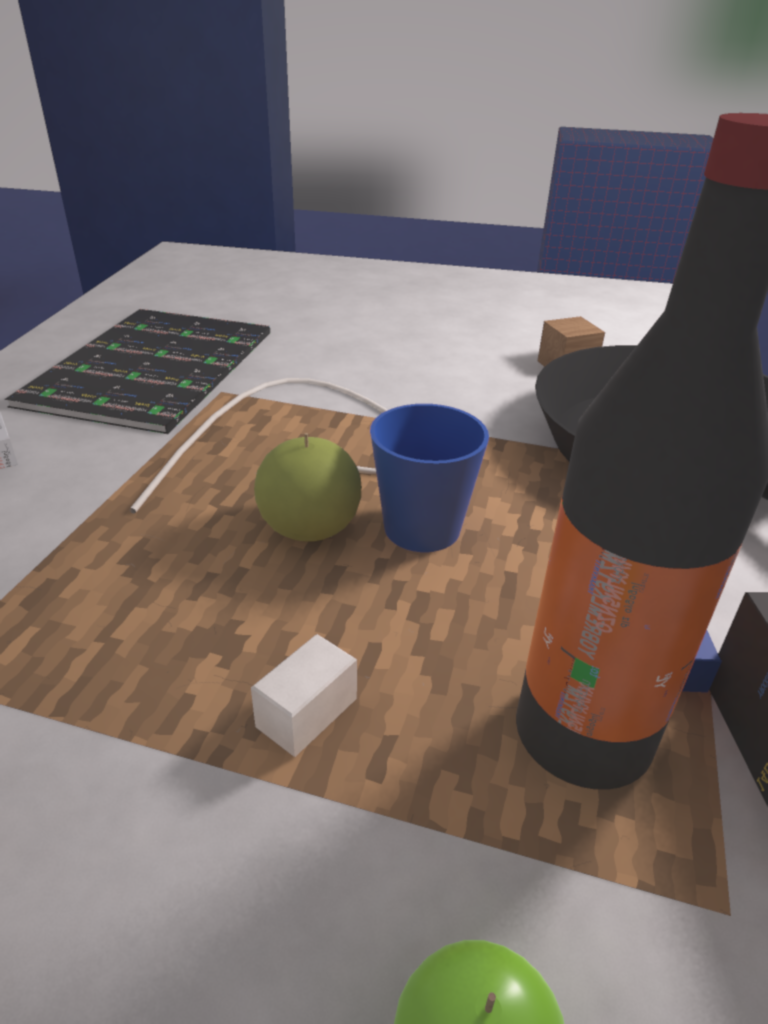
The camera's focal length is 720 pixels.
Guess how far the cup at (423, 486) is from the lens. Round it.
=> 19 in
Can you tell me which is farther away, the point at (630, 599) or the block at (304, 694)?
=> the block at (304, 694)
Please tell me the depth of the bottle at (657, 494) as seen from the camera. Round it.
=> 10 in
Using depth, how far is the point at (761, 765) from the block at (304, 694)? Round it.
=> 9 in
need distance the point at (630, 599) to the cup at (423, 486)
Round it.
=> 8 in
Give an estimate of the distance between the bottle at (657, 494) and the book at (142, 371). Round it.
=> 23 in
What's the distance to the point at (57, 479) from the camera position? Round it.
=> 23 in
